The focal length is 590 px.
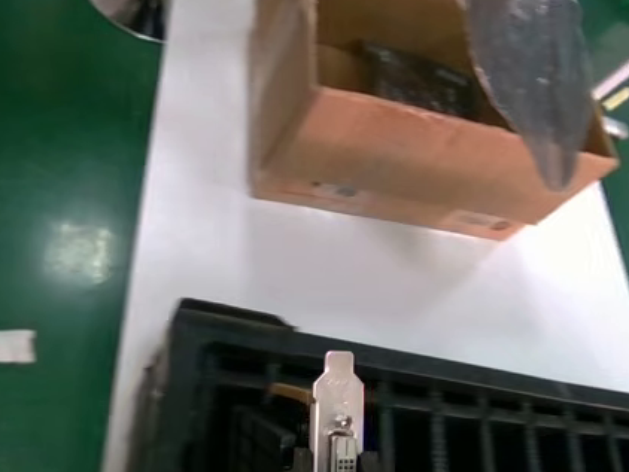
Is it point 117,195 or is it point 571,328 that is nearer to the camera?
point 571,328

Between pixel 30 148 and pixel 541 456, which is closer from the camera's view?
pixel 541 456

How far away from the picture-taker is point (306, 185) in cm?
56.0

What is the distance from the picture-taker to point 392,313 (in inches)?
22.51

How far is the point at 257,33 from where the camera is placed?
2.066 feet

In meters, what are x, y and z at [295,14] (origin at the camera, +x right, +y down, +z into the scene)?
(-0.016, -0.195, 0.517)

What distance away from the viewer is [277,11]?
1.857ft

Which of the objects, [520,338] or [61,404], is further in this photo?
[61,404]

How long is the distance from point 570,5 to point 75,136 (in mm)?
1192

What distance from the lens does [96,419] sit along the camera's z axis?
1.057 metres

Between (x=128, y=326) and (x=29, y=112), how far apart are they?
1.020 metres

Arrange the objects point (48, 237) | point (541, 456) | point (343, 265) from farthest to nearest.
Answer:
point (48, 237) > point (343, 265) > point (541, 456)

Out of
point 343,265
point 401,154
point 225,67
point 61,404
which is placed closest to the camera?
point 401,154

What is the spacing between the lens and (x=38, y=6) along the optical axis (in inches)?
56.54

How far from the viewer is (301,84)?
47.4 cm

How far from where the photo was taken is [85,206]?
4.082ft

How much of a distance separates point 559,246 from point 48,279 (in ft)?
3.052

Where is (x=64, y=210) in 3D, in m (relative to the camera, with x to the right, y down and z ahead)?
(-0.527, -0.054, 1.221)

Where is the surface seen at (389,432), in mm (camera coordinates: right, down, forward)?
(48, 126, 371)

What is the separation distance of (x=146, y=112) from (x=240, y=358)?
47.24 inches

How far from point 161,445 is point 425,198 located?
1.252ft

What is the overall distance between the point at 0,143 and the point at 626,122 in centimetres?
223.9

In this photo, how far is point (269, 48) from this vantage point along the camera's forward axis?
22.79 inches
